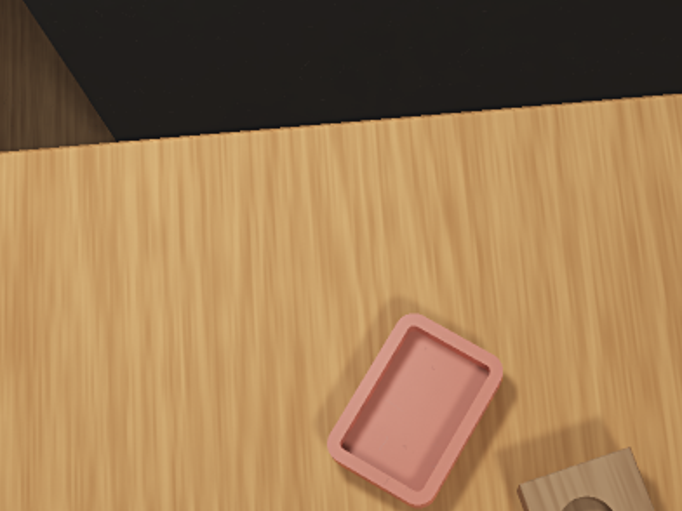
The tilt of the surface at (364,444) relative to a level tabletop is 0 degrees.
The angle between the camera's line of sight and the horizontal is 72 degrees.
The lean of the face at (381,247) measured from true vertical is 90 degrees.
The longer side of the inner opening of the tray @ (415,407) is 7 cm.
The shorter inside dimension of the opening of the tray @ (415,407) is 4 cm.
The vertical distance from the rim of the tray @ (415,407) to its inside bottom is 1 cm.
